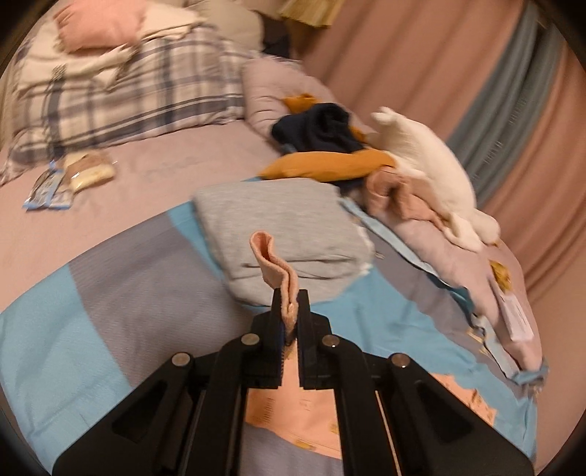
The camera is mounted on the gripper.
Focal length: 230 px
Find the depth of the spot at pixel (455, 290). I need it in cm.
44.6
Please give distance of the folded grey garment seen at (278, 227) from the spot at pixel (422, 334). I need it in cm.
31.3
